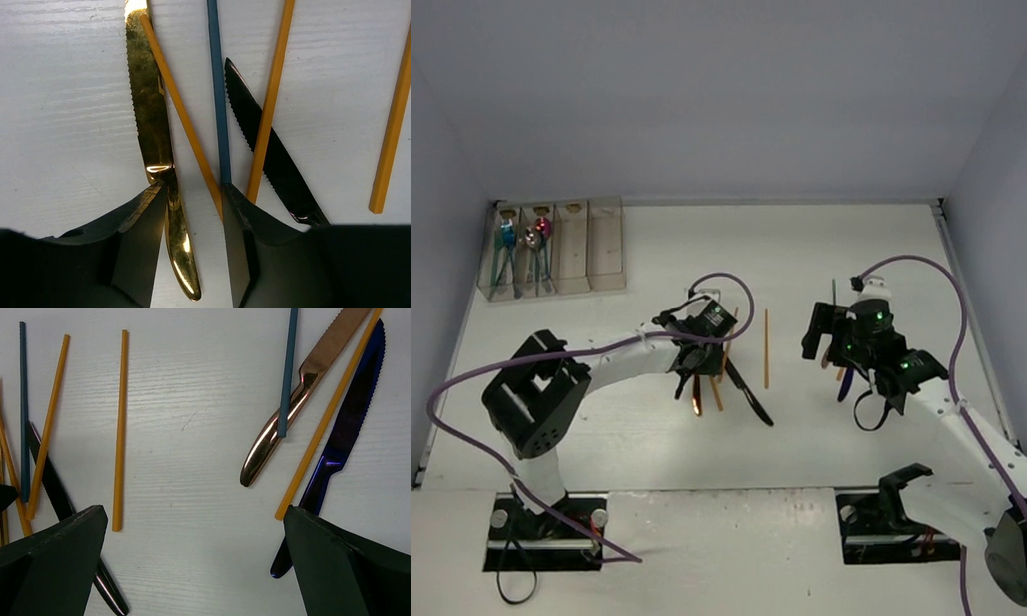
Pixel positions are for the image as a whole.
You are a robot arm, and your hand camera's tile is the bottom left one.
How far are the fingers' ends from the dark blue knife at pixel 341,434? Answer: Looks like 14.8cm.
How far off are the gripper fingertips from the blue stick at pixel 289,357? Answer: Approximately 15.7cm.
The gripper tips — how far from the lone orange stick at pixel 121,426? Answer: 15.7cm from the fingertips.
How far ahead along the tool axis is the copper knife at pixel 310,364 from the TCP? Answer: Estimated 13.5cm.
